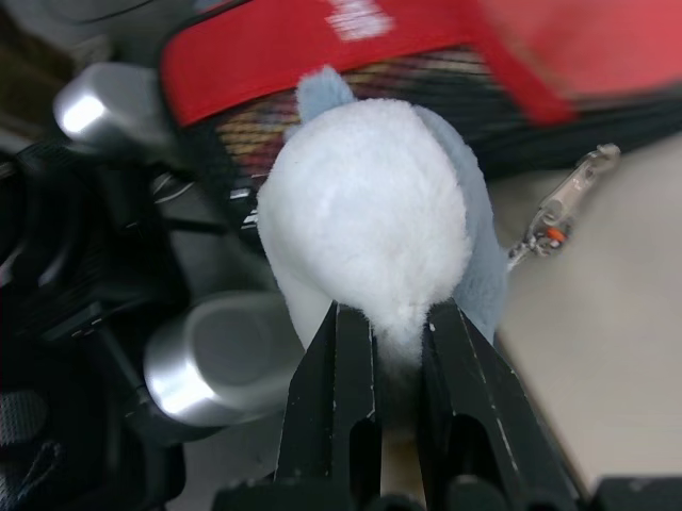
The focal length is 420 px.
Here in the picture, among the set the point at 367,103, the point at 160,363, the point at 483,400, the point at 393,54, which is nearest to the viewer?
the point at 483,400

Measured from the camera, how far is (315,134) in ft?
0.29

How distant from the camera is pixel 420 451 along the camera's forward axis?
2.91 inches

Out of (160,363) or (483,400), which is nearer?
(483,400)

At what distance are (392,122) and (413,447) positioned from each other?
0.206ft

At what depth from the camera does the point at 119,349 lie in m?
0.27

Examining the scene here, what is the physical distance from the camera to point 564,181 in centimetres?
14.9

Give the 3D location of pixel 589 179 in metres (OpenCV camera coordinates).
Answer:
(0.090, -0.027, 0.147)

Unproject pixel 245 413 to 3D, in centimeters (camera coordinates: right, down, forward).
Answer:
(-6.1, 10.8, 28.7)

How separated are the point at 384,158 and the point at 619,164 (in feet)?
0.38

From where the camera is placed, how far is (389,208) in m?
0.08

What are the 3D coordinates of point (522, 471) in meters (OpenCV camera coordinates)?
(0.025, 0.029, 0.055)

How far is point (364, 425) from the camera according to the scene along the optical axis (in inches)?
2.40

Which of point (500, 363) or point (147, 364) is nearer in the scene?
point (500, 363)

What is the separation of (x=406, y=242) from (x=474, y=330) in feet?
0.07

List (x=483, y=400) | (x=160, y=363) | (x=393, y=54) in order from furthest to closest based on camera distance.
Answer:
1. (x=160, y=363)
2. (x=393, y=54)
3. (x=483, y=400)

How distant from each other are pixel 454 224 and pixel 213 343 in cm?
23.9

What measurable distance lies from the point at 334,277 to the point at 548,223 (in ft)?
0.34

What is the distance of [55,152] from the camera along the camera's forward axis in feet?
0.90

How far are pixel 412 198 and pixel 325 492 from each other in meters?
0.05

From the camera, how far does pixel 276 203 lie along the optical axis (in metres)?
0.09

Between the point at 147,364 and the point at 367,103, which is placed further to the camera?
the point at 147,364

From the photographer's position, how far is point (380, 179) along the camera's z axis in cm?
7.8
